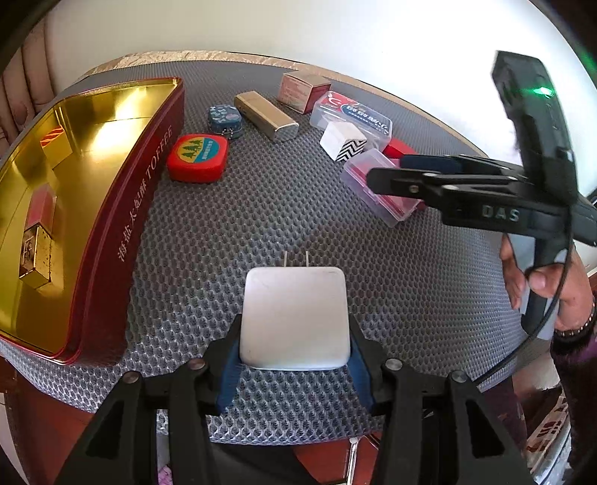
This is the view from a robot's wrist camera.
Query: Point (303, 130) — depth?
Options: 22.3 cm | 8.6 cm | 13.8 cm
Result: 22.3 cm
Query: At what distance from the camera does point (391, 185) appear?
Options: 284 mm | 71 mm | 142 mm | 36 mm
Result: 142 mm
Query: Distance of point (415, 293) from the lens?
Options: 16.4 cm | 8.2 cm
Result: 16.4 cm
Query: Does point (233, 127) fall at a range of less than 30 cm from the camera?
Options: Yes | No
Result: Yes
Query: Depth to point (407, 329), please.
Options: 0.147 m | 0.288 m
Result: 0.147 m
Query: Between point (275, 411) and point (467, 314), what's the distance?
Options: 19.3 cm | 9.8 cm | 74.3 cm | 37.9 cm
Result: 19.3 cm
